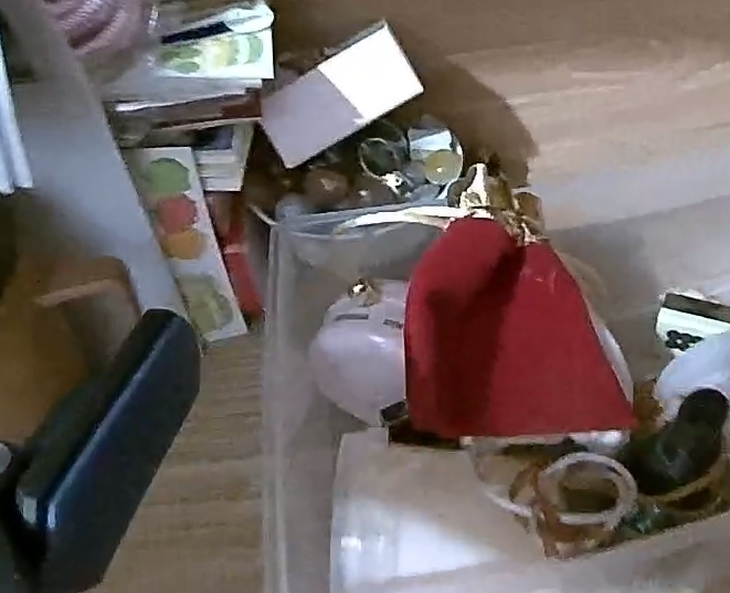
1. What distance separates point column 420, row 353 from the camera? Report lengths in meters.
0.166 meters
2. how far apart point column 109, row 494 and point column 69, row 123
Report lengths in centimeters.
17.2 centimeters
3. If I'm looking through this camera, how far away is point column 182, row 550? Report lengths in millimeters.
254 millimeters
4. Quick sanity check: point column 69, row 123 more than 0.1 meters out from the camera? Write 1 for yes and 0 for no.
1
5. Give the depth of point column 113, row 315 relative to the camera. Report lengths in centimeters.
25.5 centimeters
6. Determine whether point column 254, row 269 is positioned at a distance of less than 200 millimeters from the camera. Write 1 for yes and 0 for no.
0
